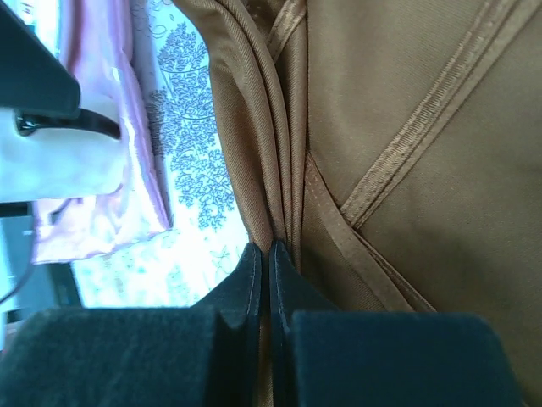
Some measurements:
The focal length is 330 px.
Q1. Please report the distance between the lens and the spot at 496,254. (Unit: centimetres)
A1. Somewhere near 9.6 centimetres.

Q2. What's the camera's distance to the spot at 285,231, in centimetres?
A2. The spot at 285,231 sits about 14.0 centimetres away.

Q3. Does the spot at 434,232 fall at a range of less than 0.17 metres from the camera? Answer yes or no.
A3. Yes

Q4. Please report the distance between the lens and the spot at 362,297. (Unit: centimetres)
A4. The camera is 12.4 centimetres from the spot at 362,297.

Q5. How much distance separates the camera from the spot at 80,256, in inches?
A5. I'd say 13.2 inches.

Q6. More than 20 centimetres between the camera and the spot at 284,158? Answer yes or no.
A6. No

